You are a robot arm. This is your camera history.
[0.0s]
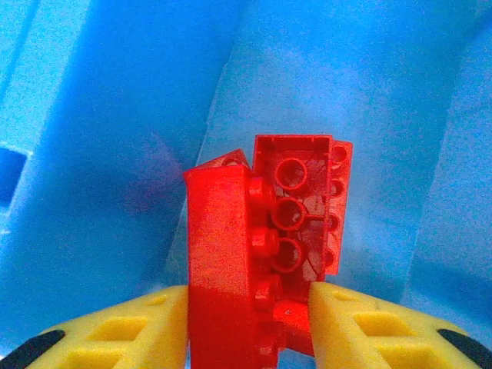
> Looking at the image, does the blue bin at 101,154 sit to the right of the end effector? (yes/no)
No.
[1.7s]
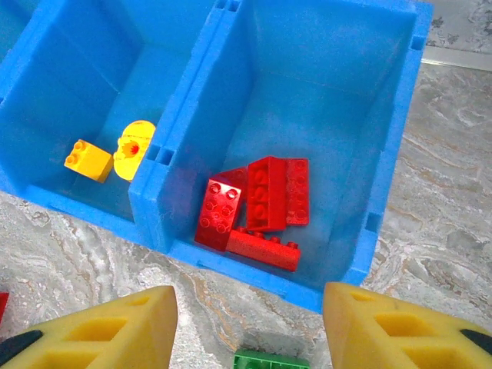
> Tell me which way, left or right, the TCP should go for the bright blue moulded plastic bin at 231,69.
Going by the photo, left.
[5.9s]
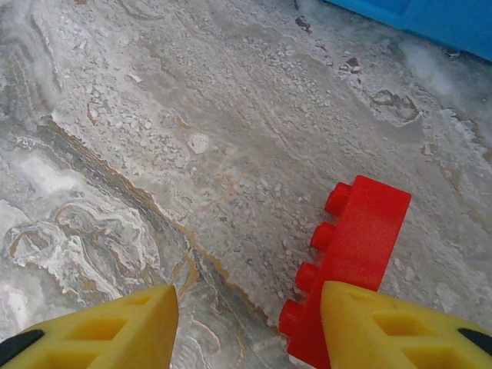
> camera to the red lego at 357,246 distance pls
Looks like 10.0 centimeters.
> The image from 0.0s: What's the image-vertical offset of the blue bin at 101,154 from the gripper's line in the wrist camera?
Just 4.6 centimeters up.
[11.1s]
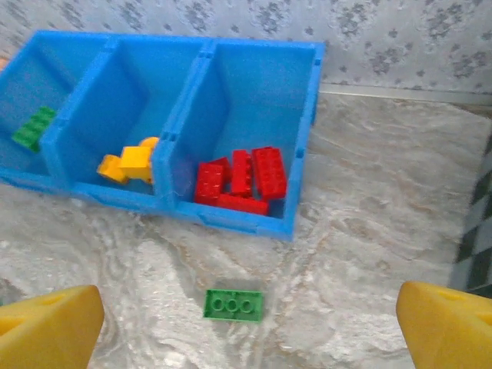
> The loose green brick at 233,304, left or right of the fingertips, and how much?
Approximately 1.6 centimeters left.
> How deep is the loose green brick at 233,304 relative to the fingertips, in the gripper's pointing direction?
Looks like 17.6 centimeters.
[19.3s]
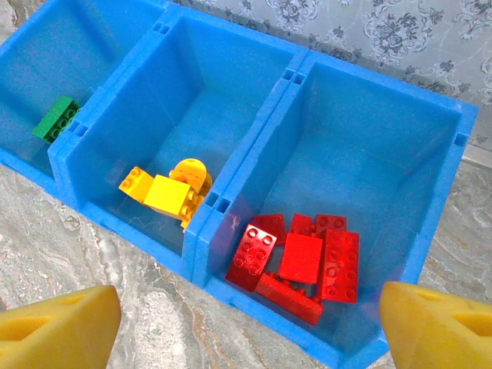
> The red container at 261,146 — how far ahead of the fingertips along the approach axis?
Around 17.2 centimeters to go.
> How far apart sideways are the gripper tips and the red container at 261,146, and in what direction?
My estimate is 1.2 centimeters right.
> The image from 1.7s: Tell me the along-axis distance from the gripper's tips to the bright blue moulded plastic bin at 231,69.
21.1 centimeters along the approach axis.
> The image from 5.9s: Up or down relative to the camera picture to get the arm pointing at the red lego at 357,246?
Direction: up.
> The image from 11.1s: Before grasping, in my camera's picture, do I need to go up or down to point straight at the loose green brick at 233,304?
It has to go down to point at the loose green brick at 233,304.
